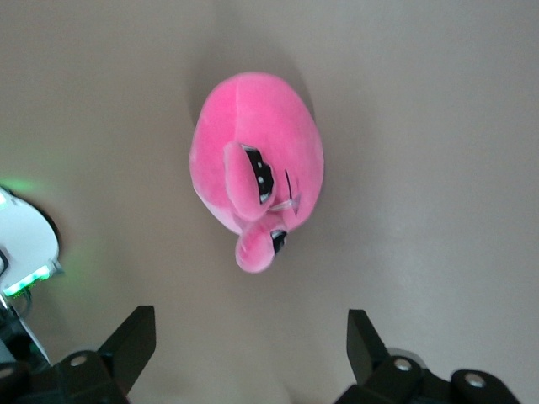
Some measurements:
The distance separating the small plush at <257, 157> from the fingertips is 140 millimeters.
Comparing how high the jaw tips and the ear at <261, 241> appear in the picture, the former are lower.
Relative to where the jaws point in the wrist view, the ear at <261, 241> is 20 millimeters up.
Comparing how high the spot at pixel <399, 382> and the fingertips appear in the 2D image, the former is lower.
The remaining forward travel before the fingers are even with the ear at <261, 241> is 121 millimeters.
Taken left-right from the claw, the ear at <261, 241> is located 1 millimeter right.
